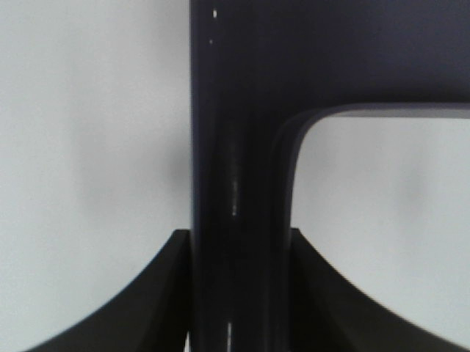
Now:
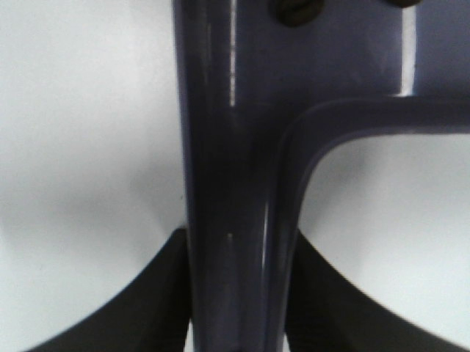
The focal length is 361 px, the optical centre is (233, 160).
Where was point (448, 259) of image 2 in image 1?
[393, 277]
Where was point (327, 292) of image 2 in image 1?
on the gripper
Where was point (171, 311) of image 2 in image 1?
on the gripper
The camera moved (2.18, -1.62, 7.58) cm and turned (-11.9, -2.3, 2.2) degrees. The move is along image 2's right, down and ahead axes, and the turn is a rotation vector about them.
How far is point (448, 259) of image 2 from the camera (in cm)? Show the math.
In image 1: (393, 277)
Lens distortion: small
Without the rotation = (393, 277) rotated by (11.9, 2.3, -2.2) degrees = (406, 193)
Disparity in y = 193 - 259 = -66 px
Pixels from centre = 193 - 160 = 33 px
Depth = (focal length * move down - pixels from centre * move ahead) / disparity = (361 * (-1.62) - 33 * 7.58) / (-66) = (-584.82 - 250.14) / (-66) = -834.96 / (-66) = 12.7 cm
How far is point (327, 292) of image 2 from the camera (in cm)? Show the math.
In image 1: it moves with the camera, so can't triangulate
Depth: about 8.0 cm
